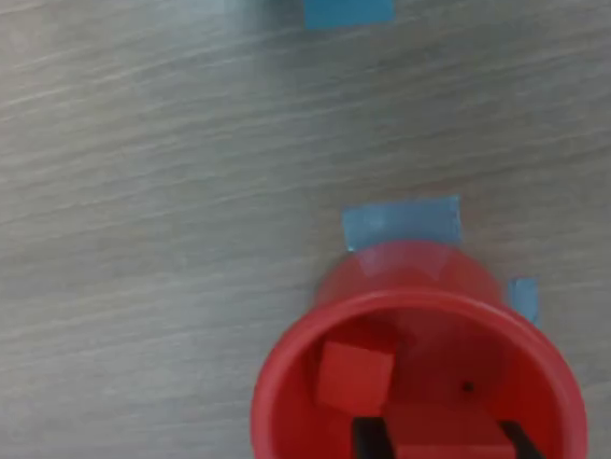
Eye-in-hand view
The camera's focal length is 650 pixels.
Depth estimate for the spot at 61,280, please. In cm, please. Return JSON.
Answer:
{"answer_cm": 27.5}
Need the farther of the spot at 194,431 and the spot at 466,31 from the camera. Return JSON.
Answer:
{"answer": "spot at 194,431"}
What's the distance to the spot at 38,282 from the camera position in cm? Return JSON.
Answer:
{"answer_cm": 27.7}
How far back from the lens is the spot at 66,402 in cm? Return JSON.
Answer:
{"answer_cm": 29.2}
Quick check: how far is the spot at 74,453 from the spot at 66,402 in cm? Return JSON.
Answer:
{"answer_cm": 2.6}
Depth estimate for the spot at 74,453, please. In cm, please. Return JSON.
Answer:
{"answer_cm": 30.0}
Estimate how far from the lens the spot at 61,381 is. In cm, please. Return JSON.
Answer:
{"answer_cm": 29.0}
